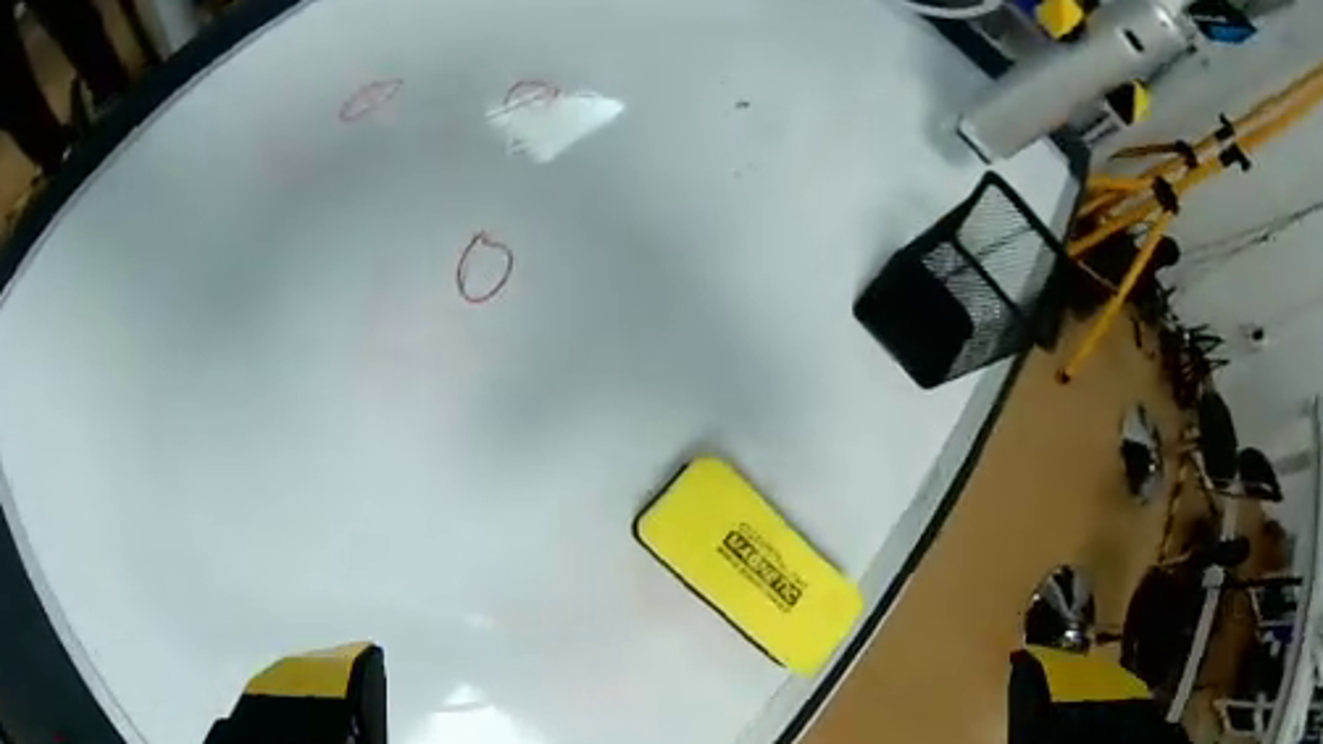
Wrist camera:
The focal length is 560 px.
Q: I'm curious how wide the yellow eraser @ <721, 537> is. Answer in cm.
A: 4.8
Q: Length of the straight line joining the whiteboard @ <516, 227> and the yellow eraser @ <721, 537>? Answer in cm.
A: 18.8
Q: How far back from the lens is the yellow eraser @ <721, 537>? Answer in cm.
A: 23.6
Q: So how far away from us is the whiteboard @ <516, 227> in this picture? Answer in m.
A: 0.269
